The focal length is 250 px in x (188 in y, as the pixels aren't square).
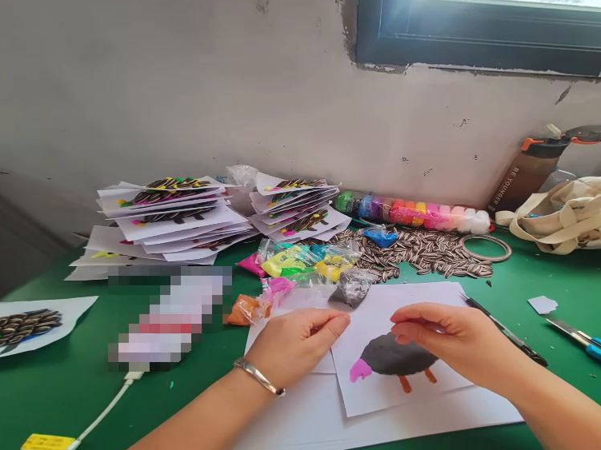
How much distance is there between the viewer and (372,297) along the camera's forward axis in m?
0.328

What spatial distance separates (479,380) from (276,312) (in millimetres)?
230

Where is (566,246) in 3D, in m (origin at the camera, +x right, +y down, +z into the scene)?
(0.461, 0.046, 0.338)

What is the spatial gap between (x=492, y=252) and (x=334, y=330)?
0.347 meters

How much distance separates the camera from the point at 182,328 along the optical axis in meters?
0.351

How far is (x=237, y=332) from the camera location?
1.052ft

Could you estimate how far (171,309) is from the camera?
43.7cm

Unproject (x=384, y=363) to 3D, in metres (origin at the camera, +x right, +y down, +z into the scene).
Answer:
(0.092, 0.205, 0.248)

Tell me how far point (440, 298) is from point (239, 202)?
0.414 metres

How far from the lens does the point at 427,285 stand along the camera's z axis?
339 mm

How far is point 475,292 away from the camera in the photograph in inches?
12.57

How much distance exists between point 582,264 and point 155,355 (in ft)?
2.137

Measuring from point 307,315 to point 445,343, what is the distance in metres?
0.132

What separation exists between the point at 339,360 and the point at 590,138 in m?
0.633

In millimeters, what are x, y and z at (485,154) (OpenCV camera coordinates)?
(364, -187, 435)

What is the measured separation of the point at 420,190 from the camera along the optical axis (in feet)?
1.736

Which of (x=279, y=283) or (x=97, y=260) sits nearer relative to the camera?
(x=279, y=283)

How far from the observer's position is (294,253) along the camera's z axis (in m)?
0.409

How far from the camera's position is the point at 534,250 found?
0.377 meters
